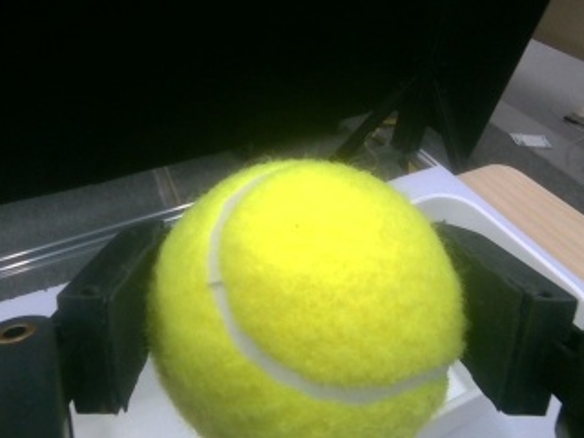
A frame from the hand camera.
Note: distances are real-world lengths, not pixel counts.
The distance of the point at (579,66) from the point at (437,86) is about 56.6 inches.
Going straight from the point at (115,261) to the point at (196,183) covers 51.0 inches.
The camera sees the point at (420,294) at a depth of 2.9 inches.
